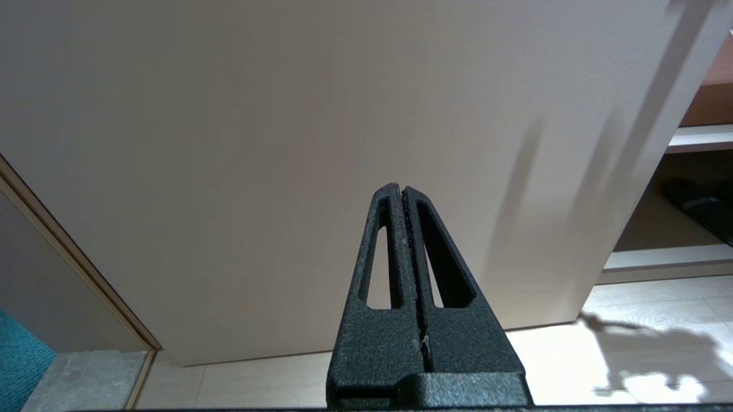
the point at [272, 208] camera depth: 22.3 inches.
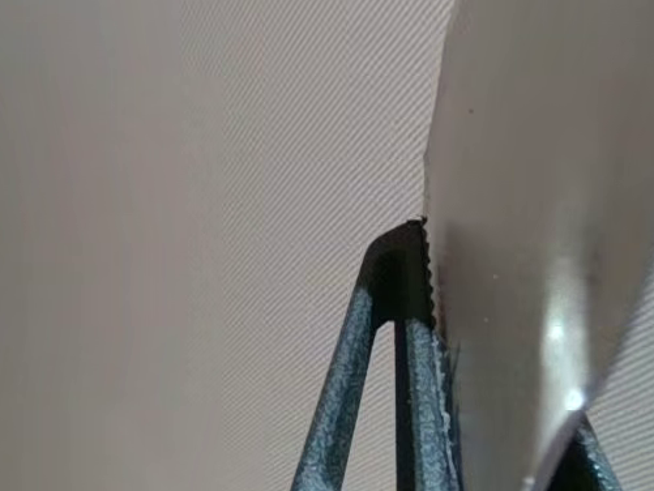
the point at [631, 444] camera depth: 6.5 inches.
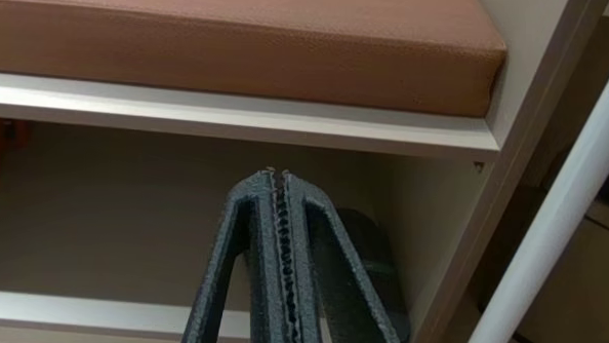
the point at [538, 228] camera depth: 26.9 inches.
